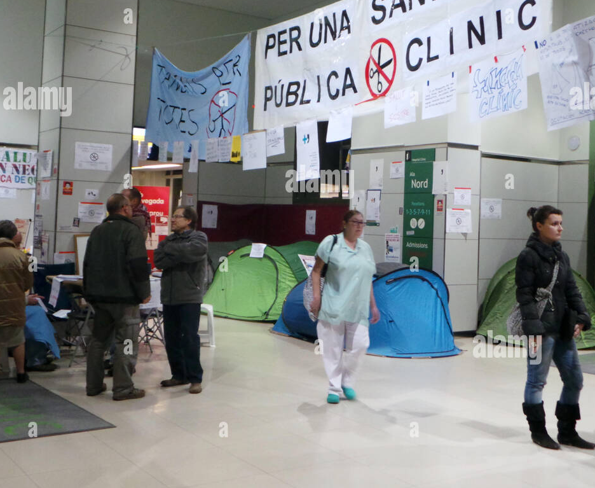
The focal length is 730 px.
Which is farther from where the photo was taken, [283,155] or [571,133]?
[283,155]

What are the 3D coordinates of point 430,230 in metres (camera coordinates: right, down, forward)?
(1.64, -0.17, 8.93)

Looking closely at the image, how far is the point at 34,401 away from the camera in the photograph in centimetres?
566

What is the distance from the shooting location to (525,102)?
5331 mm

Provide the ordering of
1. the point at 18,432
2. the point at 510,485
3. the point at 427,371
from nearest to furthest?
the point at 510,485 → the point at 18,432 → the point at 427,371

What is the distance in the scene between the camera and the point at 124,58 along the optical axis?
7996 mm

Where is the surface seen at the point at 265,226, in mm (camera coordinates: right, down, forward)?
(-580, -314, 13234)

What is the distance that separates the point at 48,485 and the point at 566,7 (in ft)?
31.2

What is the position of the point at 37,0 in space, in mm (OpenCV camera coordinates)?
(-4083, -3812, 11397)

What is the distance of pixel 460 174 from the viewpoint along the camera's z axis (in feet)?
29.2

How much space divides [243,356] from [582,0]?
6.97 meters

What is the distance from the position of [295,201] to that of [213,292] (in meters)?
2.86

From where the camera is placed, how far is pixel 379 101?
20.4ft

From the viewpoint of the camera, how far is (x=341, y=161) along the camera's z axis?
477 inches

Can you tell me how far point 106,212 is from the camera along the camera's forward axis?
798cm

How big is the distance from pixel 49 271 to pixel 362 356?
3.45m

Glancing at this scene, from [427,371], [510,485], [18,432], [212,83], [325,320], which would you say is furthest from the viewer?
[212,83]

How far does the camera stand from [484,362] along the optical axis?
778 cm

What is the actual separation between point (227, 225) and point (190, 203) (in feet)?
2.64

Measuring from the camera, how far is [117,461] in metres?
4.30

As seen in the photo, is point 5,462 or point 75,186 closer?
point 5,462

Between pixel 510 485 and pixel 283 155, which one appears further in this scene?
pixel 283 155

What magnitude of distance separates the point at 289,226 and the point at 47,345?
6280mm
